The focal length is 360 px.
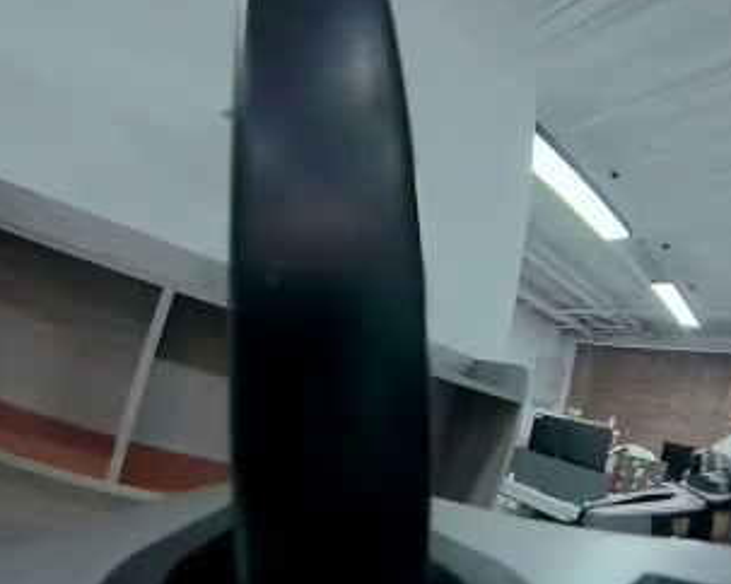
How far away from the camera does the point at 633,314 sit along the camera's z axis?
415.2 cm

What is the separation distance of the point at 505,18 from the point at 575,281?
3.572 meters

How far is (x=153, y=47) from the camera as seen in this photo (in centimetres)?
42.5

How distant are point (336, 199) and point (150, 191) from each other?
473 mm

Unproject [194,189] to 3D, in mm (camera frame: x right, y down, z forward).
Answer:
(-232, -144, 455)

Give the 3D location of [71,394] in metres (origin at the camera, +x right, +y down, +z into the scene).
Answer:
(-0.364, 0.130, 0.356)

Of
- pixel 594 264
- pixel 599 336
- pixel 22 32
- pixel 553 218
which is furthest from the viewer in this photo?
pixel 599 336

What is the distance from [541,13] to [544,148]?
657 millimetres

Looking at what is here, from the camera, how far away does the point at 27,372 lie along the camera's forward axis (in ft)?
1.079

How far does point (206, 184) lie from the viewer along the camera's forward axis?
464 mm

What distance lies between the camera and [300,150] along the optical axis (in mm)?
60

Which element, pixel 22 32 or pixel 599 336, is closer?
pixel 22 32

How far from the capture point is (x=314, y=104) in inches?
2.45

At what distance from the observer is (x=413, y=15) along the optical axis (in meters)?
0.689

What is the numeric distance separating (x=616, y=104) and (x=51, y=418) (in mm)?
2618

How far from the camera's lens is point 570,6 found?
4.481ft

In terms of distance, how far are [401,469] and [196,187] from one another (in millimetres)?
497

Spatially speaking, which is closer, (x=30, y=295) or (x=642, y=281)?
(x=30, y=295)

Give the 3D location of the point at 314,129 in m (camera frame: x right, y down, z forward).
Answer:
(-0.008, -0.029, 0.061)

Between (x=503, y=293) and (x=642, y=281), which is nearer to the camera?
(x=503, y=293)

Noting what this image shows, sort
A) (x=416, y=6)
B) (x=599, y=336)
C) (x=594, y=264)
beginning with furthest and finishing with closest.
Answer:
(x=599, y=336) → (x=594, y=264) → (x=416, y=6)

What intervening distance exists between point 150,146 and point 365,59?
1.595ft

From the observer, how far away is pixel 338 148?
62 millimetres
